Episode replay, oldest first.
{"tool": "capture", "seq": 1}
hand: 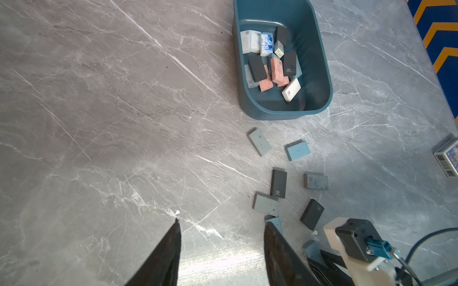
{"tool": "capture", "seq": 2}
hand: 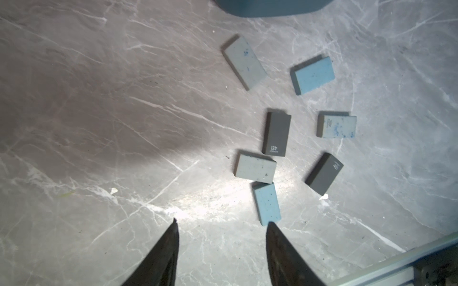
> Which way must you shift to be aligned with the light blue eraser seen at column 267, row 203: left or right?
right
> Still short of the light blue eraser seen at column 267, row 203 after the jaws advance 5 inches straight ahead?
no
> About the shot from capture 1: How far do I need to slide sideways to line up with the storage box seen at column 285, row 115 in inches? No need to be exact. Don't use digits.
right four inches
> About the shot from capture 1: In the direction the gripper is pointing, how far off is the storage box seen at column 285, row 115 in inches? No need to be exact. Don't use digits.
seven inches
